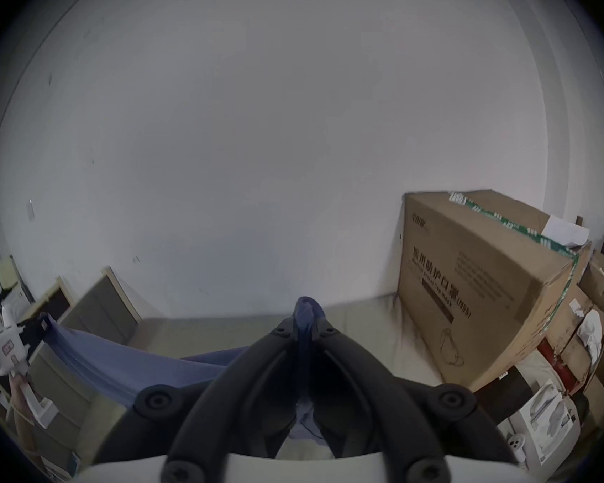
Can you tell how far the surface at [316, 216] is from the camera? around 741 mm
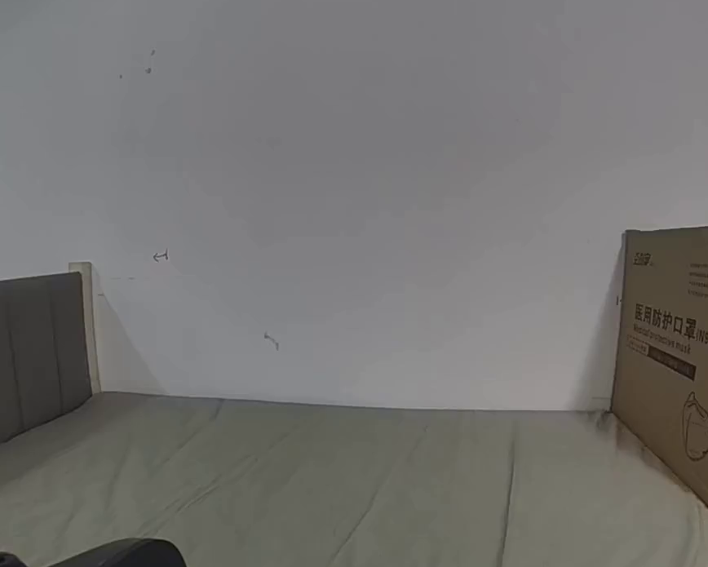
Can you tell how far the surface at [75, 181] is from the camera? around 1277 mm
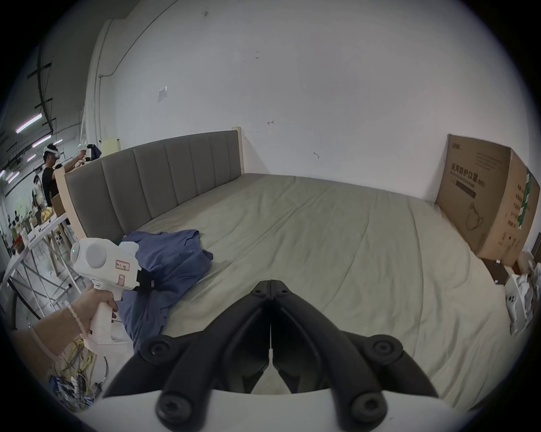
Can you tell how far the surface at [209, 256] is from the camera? around 417 mm
